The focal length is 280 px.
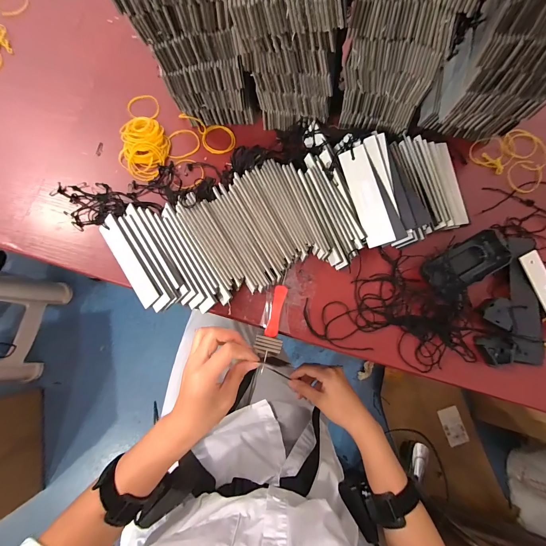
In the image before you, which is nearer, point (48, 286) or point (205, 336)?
point (205, 336)

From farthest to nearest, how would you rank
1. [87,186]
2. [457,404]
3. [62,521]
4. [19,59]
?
[457,404] > [19,59] > [87,186] > [62,521]

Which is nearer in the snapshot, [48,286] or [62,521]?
[62,521]

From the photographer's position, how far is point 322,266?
36.3 centimetres

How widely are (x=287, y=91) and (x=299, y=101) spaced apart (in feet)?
0.070

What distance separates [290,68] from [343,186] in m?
0.144

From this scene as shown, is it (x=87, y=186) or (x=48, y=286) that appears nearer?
(x=87, y=186)

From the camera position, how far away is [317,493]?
1.391 feet

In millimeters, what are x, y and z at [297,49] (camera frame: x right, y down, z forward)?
(25, -227, 282)

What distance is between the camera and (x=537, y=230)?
0.382 m

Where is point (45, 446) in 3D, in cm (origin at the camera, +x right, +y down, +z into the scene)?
(-81.0, 61.9, 98.8)

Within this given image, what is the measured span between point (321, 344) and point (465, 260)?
225 millimetres

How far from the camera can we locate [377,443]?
37.3 centimetres

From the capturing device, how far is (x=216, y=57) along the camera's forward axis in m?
0.305

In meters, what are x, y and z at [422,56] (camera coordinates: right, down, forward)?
(0.152, -0.219, 0.281)

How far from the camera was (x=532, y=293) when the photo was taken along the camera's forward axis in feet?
1.131

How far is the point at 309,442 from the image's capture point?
18.78 inches

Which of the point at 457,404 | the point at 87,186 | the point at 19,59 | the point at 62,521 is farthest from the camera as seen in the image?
the point at 457,404

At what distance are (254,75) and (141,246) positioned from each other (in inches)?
9.64

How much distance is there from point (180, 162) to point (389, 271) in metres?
0.325

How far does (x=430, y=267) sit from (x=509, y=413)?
0.870 meters

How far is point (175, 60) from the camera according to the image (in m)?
0.298

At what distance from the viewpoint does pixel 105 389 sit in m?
1.058
